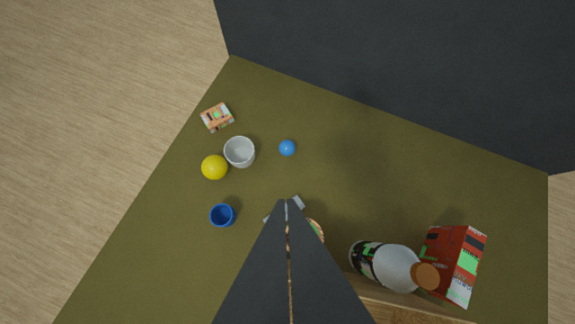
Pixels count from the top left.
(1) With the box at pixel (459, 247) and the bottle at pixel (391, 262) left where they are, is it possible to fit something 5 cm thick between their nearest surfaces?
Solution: Yes.
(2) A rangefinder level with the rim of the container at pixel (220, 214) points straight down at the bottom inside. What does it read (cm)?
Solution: 4
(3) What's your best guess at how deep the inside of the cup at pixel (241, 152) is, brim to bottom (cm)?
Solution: 5
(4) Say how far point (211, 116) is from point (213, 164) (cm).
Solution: 14
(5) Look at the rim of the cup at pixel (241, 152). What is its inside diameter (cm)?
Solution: 6
